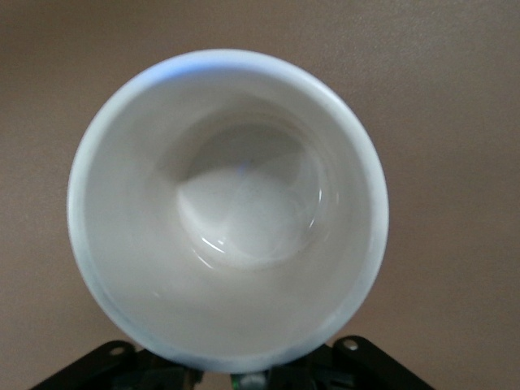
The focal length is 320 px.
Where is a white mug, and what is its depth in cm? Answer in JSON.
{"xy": [228, 201], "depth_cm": 16.3}
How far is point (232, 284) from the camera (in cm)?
14.5
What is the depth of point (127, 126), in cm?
10.1
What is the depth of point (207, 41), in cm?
17.2
